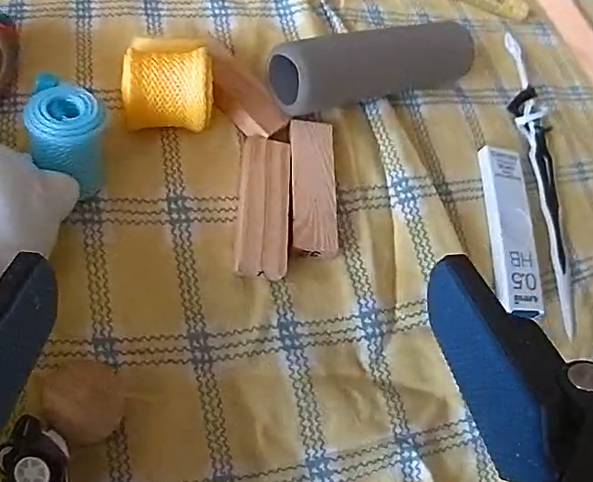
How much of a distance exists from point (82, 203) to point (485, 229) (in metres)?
0.156

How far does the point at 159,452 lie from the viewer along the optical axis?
6.10 inches

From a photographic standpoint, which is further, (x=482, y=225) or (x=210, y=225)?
(x=482, y=225)

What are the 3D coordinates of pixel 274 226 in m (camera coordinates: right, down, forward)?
(-0.007, -0.005, 0.190)

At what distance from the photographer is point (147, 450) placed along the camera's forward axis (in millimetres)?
154

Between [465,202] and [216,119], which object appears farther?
[465,202]

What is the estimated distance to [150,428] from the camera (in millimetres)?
157

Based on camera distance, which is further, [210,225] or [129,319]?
[210,225]

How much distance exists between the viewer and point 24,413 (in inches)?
5.77

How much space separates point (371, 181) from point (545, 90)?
0.130m

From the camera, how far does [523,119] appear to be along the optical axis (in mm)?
252

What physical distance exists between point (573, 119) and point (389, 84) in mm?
123

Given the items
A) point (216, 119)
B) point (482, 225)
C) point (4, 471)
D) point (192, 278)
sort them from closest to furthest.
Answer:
point (4, 471) → point (192, 278) → point (216, 119) → point (482, 225)

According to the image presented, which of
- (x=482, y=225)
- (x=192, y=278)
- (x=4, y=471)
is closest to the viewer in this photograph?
(x=4, y=471)

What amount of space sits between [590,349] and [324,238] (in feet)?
0.421

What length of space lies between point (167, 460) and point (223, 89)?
5.15 inches

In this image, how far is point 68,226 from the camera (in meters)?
0.171

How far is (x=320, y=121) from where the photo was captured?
0.215 m

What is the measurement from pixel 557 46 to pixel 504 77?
0.063 meters

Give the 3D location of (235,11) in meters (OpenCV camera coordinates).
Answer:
(-0.026, -0.099, 0.229)

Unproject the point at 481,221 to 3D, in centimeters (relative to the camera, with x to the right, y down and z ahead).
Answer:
(7.7, -0.6, 22.7)

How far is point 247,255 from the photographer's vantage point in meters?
0.185

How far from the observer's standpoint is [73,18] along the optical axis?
0.205 meters
